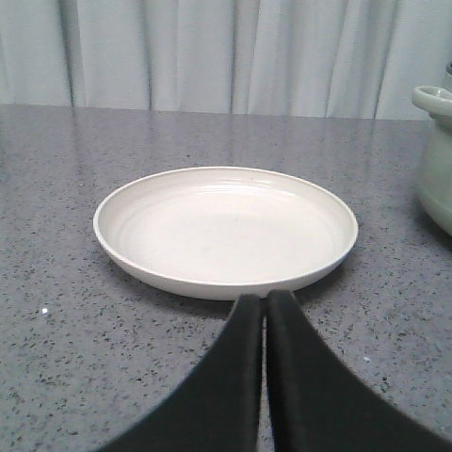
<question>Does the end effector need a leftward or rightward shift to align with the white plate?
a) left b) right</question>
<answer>a</answer>
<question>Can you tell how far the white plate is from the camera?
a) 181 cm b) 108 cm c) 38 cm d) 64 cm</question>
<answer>c</answer>
